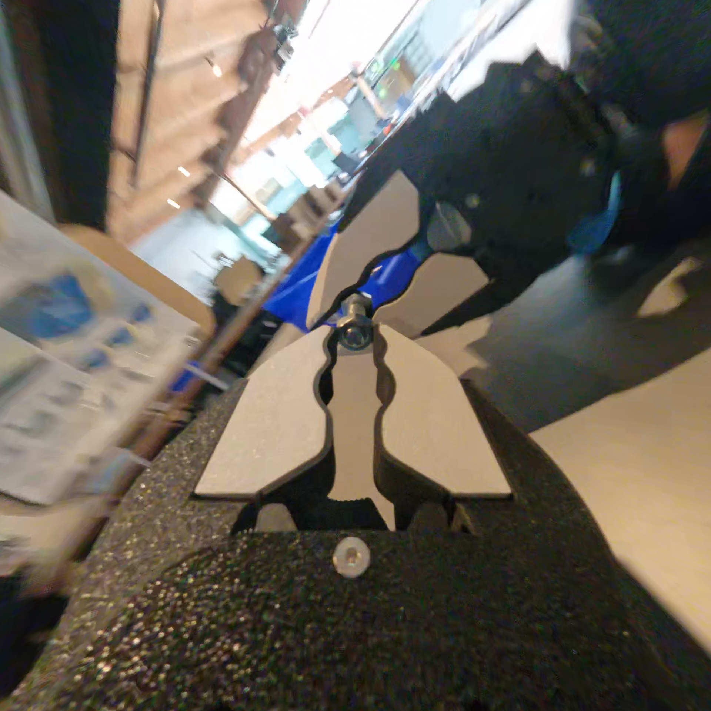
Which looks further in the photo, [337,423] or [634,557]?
[337,423]

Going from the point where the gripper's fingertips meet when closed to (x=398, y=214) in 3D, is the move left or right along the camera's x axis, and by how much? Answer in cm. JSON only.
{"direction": "right", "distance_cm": 2.1}

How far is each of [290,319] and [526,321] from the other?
40.0 cm

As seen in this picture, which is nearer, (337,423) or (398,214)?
(398,214)

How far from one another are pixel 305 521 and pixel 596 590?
0.20m

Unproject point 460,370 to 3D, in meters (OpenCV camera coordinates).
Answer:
(0.082, 0.011, 0.234)

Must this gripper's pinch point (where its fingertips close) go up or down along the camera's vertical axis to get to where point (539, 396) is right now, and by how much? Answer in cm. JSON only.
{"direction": "down", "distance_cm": 3.5}

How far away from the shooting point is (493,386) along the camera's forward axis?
20.1cm

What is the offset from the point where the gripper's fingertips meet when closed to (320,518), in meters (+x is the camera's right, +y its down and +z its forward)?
(-0.024, 0.129, 0.072)

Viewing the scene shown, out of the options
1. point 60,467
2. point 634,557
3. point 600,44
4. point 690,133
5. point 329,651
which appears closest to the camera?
point 329,651

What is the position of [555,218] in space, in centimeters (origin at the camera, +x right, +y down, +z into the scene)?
(8.2, -5.6, 12.3)

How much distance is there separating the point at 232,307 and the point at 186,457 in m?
2.49

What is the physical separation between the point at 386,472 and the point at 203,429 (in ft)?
0.16

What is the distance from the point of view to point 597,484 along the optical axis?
0.13m

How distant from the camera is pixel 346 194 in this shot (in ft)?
8.79

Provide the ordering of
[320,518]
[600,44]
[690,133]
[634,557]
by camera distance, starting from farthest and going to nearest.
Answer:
[320,518]
[690,133]
[634,557]
[600,44]

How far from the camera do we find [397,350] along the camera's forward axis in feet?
0.35

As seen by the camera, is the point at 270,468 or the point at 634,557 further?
the point at 634,557

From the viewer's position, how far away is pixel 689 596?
95mm

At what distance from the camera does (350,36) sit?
4.95 meters

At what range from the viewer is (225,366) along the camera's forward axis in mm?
2153

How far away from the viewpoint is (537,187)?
12.2 cm

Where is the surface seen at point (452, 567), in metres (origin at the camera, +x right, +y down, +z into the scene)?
(0.015, 0.034, 0.048)

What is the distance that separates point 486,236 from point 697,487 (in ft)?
0.40

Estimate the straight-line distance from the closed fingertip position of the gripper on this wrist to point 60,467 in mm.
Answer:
436

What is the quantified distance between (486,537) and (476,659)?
0.062ft

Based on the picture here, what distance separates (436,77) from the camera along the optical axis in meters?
4.72
